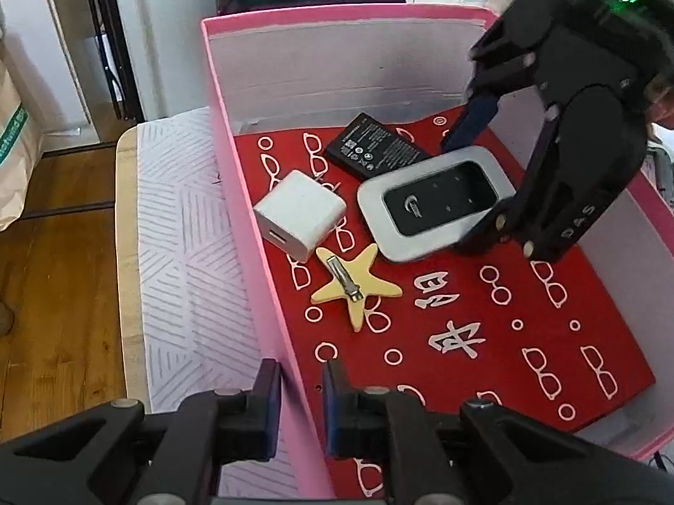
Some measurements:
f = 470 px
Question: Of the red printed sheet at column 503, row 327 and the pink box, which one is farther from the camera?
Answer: the pink box

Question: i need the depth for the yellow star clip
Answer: 25.9 cm

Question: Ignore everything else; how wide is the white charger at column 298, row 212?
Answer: 4.3 cm

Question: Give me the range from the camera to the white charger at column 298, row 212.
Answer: 27.3 cm

